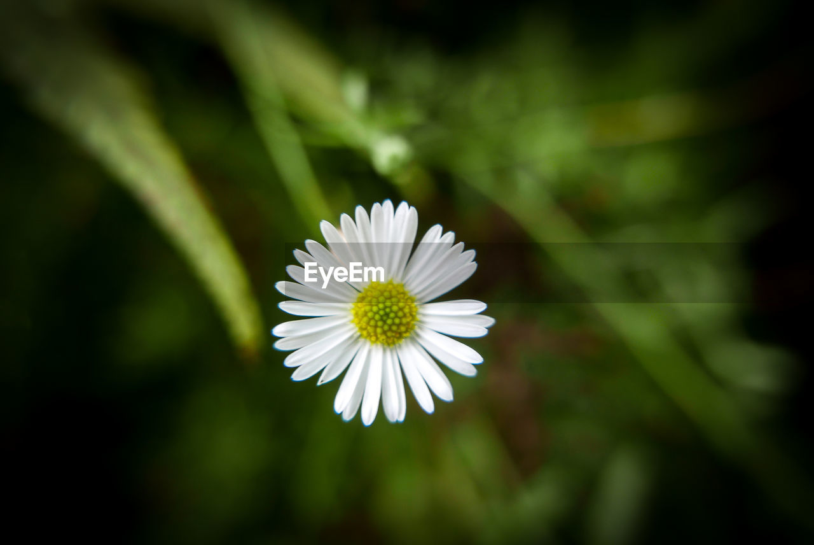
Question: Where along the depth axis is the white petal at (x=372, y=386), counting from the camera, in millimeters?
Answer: 52

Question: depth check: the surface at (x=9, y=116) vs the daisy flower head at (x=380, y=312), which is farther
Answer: surface at (x=9, y=116)

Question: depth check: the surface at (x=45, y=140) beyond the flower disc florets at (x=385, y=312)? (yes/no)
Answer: Yes.

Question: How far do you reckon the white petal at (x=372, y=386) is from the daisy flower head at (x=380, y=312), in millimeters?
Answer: 8

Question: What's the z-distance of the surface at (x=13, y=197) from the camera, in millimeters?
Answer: 79

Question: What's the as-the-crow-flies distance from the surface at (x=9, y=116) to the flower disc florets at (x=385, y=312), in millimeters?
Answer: 63

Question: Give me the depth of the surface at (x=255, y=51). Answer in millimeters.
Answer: 71

